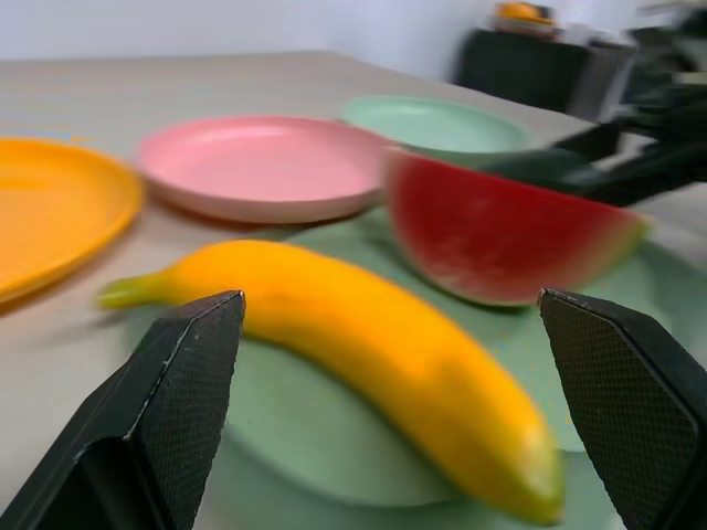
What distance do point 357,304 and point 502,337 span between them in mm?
83

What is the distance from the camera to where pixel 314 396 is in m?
0.158

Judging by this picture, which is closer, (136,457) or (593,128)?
(136,457)

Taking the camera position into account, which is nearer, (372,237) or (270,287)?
(270,287)

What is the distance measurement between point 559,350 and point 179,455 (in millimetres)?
78

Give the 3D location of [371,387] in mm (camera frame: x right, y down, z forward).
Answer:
(7, 41, 144)

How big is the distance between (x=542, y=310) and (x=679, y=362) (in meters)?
0.037

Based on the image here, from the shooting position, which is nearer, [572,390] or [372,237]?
[572,390]

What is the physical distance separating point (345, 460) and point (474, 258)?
0.118 m

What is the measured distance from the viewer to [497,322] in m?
0.210

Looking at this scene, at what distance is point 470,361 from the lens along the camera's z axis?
141mm

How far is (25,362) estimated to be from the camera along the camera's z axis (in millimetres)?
162

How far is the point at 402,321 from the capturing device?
15.3 centimetres

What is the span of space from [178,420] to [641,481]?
73mm

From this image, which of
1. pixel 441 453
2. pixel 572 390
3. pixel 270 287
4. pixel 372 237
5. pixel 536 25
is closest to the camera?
pixel 572 390

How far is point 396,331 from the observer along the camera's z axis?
0.491ft

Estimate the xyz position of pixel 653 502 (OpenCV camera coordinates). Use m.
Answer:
(0.045, 0.036, 0.064)

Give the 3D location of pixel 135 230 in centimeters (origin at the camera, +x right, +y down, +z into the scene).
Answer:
(-12.3, -2.0, 24.6)

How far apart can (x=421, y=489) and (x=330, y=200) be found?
171 millimetres

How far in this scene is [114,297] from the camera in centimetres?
17.9

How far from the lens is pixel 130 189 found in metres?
0.264

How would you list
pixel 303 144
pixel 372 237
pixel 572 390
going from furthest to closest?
pixel 303 144
pixel 372 237
pixel 572 390

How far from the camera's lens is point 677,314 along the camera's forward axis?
230 mm
